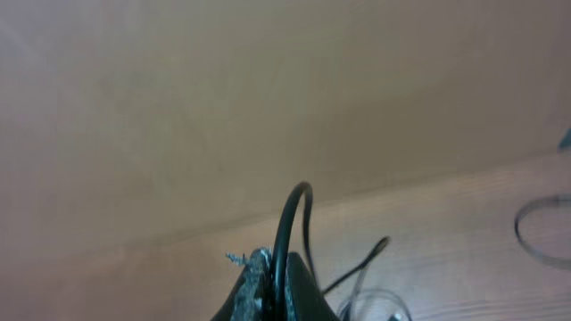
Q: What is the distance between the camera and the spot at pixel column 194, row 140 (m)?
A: roughly 0.533 m
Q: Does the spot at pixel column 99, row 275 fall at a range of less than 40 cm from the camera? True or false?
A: false
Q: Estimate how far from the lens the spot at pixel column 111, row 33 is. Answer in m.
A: roughly 0.383 m
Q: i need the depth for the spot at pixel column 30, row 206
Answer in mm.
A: roughly 647 mm
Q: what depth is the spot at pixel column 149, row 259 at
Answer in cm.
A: roughly 72.7 cm
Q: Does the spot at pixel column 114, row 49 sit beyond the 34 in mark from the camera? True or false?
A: false
